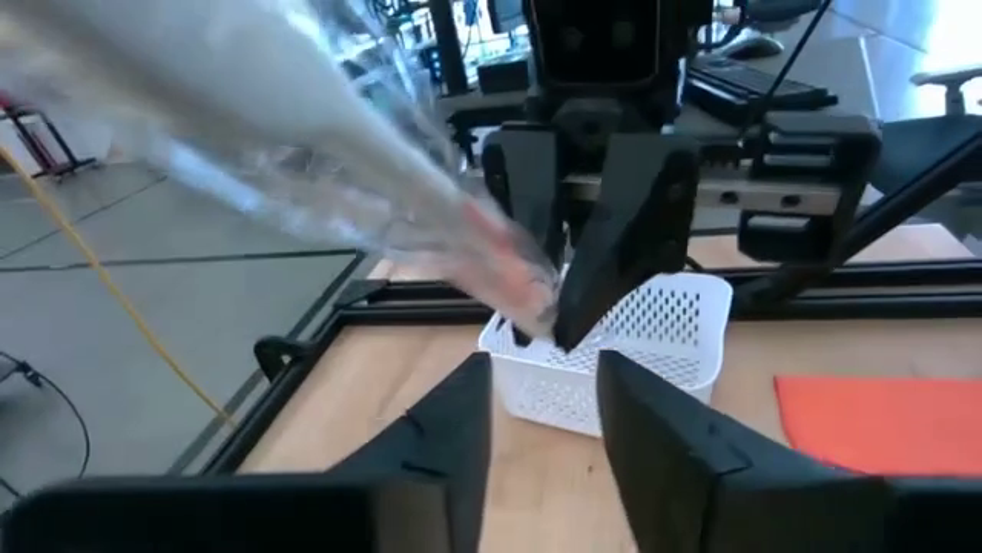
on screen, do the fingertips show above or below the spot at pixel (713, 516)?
above

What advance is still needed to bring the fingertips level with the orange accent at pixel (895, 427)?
8.5 inches

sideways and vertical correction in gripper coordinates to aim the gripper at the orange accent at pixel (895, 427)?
11.5 inches to the right and 6.9 inches down

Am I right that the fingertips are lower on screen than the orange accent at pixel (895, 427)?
no

